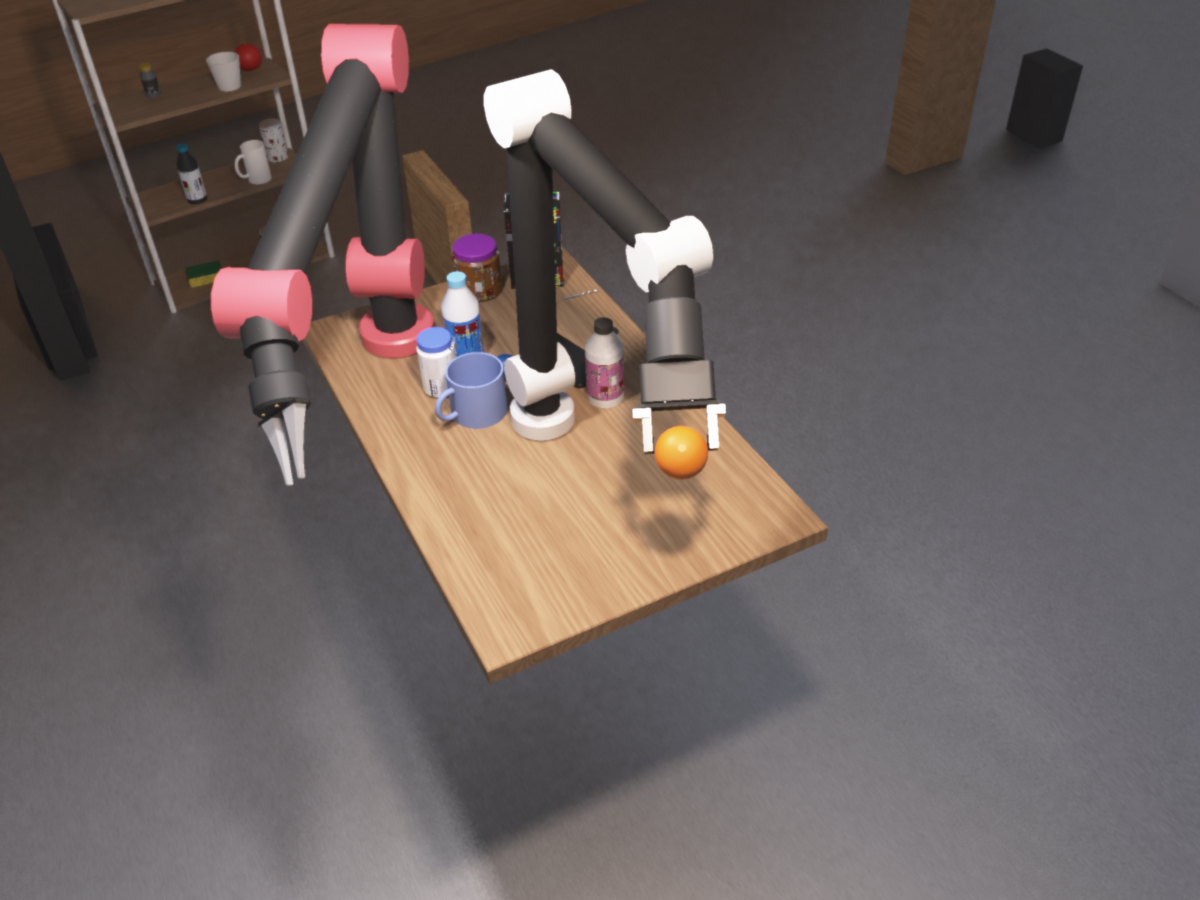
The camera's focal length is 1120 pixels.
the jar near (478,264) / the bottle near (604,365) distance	38cm
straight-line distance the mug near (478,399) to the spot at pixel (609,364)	21cm
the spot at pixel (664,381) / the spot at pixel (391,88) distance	69cm
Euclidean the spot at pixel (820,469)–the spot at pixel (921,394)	44cm
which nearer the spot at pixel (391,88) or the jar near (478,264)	The spot at pixel (391,88)
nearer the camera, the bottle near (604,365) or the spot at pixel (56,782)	The bottle near (604,365)
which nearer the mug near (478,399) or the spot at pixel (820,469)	The mug near (478,399)
